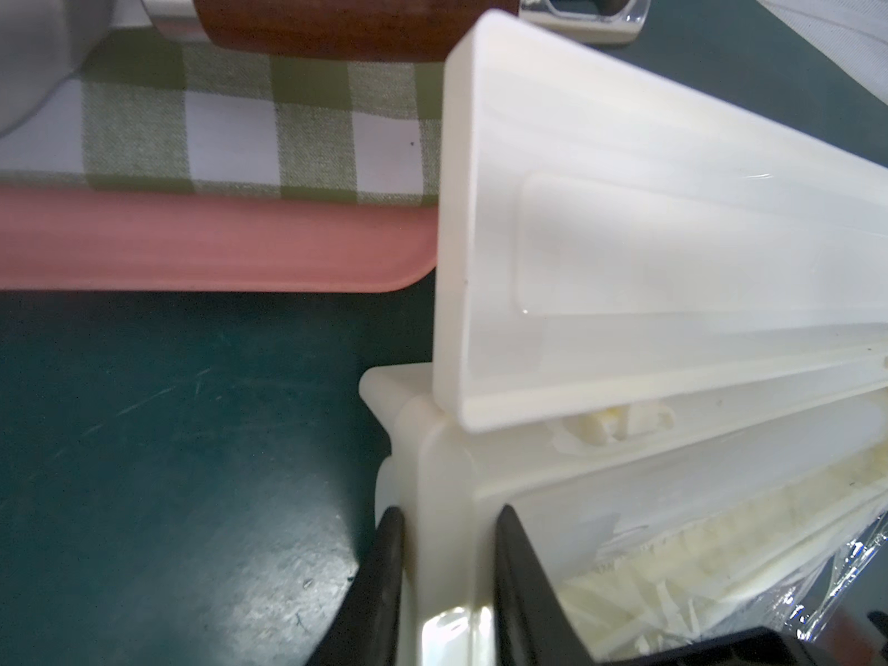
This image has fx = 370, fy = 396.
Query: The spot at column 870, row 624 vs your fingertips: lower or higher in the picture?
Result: Lower.
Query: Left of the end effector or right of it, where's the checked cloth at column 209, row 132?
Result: Left.
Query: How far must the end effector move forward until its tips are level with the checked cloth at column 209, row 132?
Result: Approx. 58 mm.
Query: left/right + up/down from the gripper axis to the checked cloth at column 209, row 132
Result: Left by 70 mm / up by 86 mm.
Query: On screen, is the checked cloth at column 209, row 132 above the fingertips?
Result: Yes.
